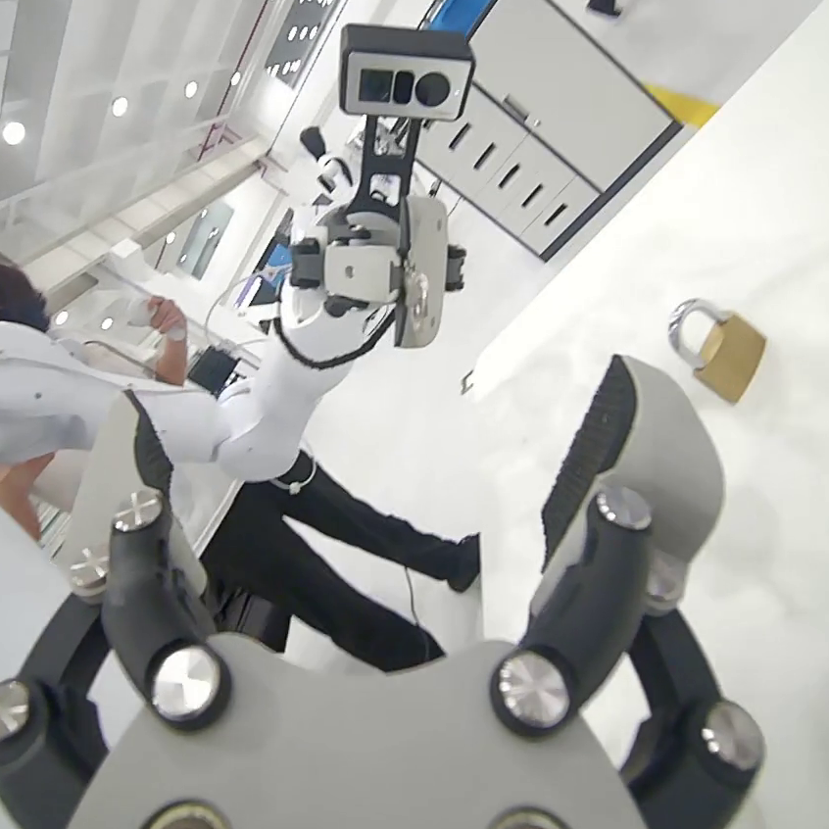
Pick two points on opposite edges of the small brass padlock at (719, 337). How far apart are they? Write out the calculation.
Actual size ≈ 4.5 cm
Endpoints: (692, 373), (738, 314)
Size in pixels = sqrt((738 - 692)^2 + (373 - 314)^2) = 75 px
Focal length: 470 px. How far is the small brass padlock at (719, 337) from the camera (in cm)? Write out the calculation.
Depth = focal length * actual size / size in pixels = 470 * 4.5 / 75 = 28.2 cm
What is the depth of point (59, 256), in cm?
461.0
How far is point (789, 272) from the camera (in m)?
0.28
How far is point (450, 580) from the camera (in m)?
1.43
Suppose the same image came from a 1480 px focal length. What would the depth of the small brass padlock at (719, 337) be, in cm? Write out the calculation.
Depth = focal length * actual size / size in pixels = 1480 * 4.5 / 75 = 88.8 cm
